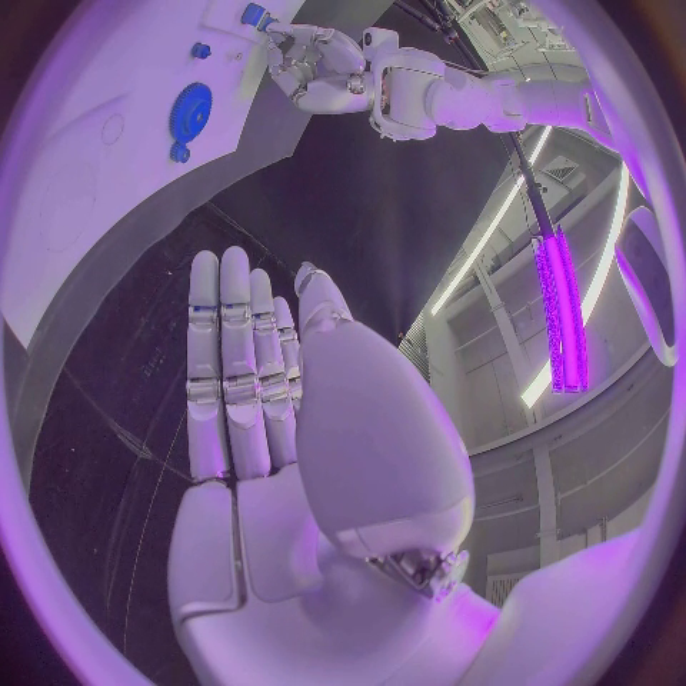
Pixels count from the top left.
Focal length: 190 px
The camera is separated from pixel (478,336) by 2.39 metres.
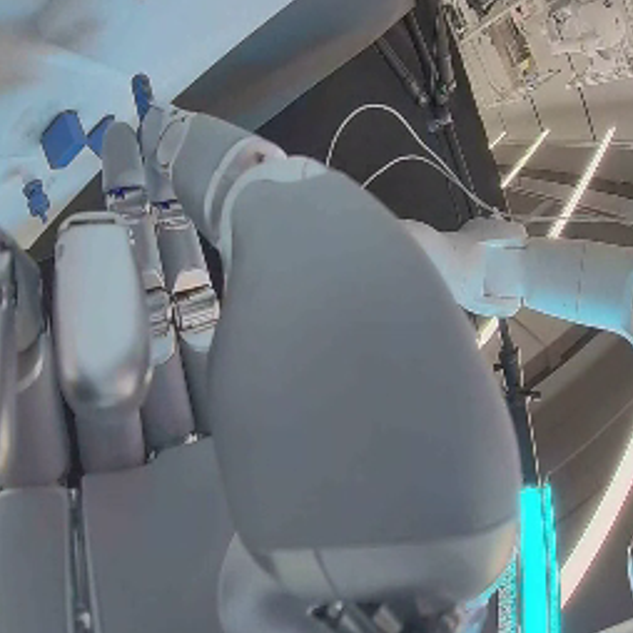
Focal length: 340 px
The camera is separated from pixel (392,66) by 0.59 metres.
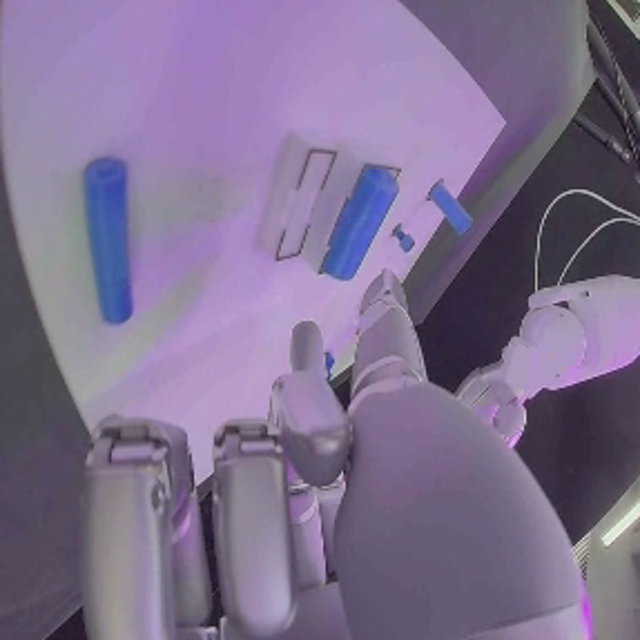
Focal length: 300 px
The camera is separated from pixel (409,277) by 0.42 metres.
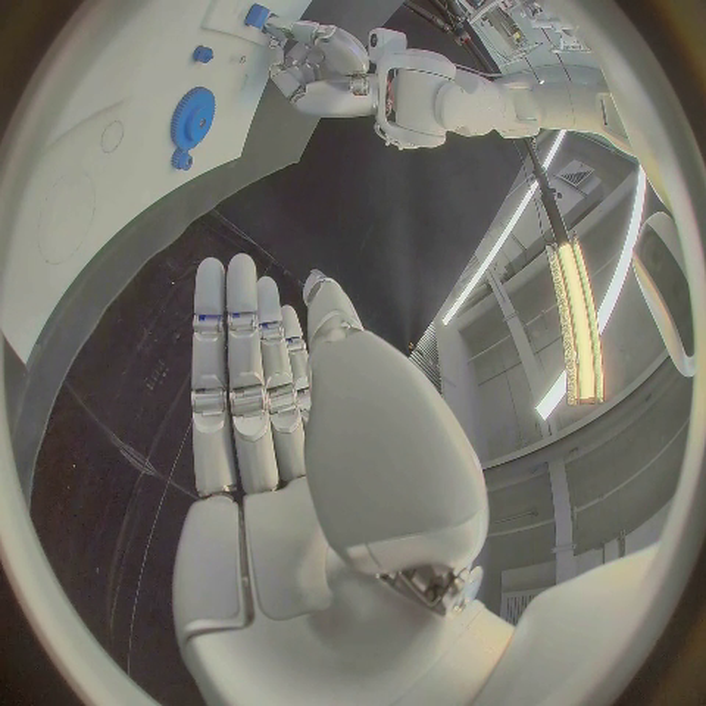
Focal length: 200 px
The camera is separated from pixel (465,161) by 0.69 metres.
